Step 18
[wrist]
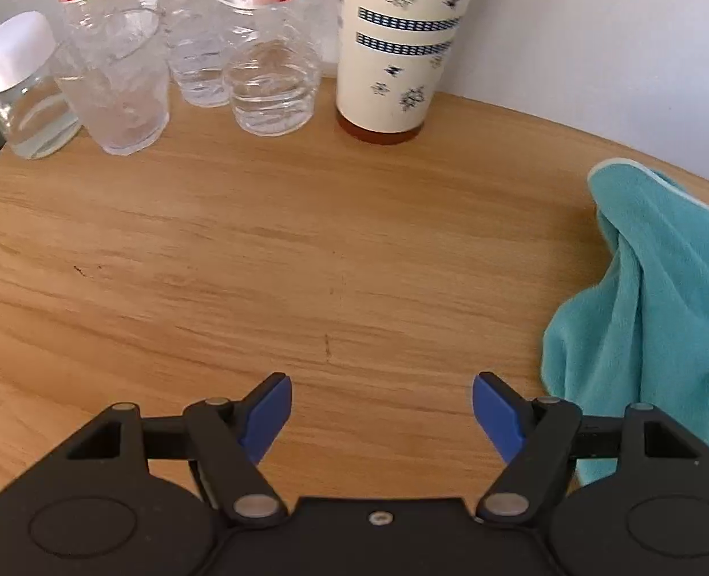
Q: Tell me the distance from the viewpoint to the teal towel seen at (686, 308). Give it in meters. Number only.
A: 0.196
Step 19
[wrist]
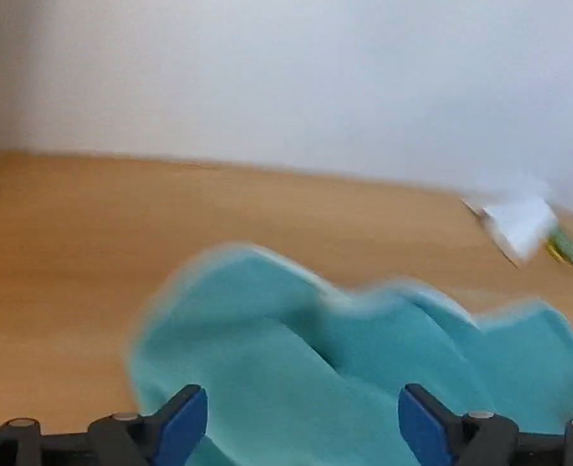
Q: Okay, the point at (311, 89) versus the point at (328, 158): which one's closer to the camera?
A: point at (311, 89)
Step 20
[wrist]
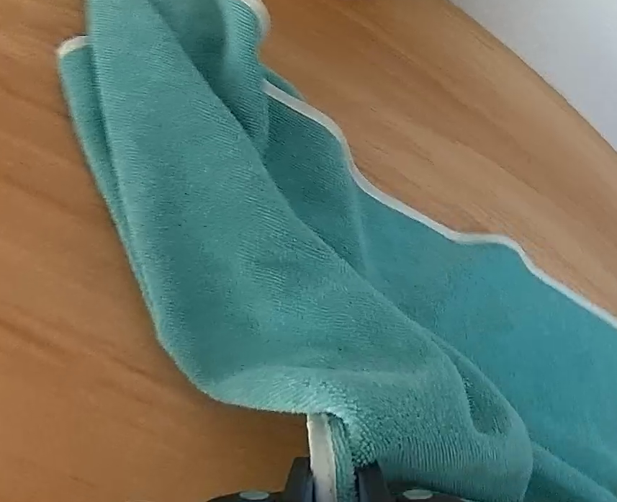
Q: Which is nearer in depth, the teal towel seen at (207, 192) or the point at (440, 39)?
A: teal towel seen at (207, 192)
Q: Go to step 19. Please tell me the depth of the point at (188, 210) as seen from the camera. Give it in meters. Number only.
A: 0.295
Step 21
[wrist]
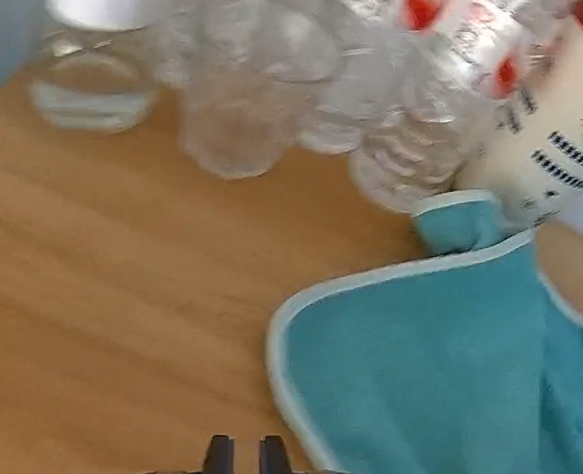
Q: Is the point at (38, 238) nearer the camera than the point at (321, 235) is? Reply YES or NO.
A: YES
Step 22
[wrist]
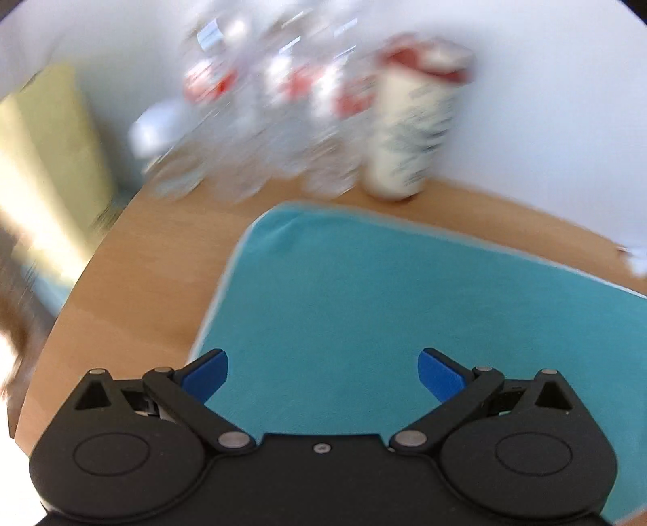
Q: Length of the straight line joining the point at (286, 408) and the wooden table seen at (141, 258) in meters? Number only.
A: 0.256
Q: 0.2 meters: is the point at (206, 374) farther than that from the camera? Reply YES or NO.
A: NO
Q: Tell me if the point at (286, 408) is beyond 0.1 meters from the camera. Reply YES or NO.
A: YES
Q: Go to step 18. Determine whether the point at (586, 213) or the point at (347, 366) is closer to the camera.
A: point at (347, 366)
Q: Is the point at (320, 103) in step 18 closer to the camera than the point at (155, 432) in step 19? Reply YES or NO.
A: NO
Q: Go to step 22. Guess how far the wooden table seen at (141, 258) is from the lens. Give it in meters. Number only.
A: 0.327
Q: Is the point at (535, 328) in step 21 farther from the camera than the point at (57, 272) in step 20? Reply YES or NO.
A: YES
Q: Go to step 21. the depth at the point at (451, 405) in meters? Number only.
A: 0.292
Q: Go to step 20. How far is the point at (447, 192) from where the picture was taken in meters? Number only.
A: 0.302
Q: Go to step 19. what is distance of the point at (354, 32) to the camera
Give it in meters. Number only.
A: 0.263
